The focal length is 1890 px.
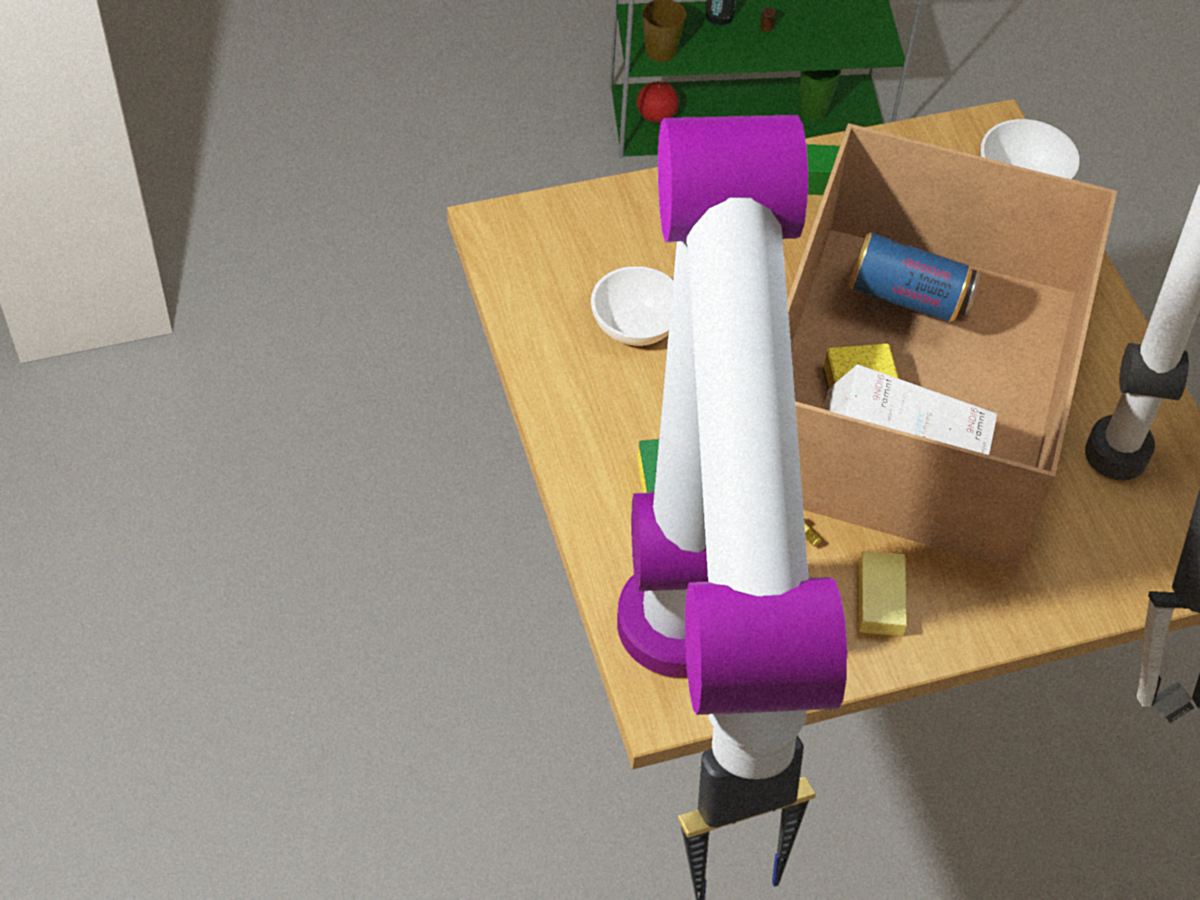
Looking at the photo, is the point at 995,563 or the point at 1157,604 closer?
the point at 1157,604

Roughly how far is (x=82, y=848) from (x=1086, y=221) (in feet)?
5.48

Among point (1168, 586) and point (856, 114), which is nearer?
point (1168, 586)

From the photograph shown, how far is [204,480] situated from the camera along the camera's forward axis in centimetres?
313.0

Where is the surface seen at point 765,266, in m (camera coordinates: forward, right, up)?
(1.377, 0.121, 0.134)

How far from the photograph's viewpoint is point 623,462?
202.0 centimetres

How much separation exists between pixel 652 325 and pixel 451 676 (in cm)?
98.9

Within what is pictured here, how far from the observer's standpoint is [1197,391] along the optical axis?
3321mm

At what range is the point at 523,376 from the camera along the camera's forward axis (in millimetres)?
2082

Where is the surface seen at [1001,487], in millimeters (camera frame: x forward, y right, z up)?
(1860, 395, -37)

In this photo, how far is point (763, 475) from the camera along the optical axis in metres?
1.33

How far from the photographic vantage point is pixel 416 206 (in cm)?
350.6

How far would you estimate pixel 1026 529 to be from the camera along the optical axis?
1.90 m

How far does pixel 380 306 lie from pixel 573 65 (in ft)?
2.36

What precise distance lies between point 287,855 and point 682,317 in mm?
1513

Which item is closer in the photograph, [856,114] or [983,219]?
[983,219]

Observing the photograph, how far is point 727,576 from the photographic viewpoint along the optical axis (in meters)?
1.32

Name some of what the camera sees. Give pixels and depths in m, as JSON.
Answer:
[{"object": "can", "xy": [910, 277], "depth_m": 2.055}, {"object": "bowl", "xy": [634, 305], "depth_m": 2.143}]
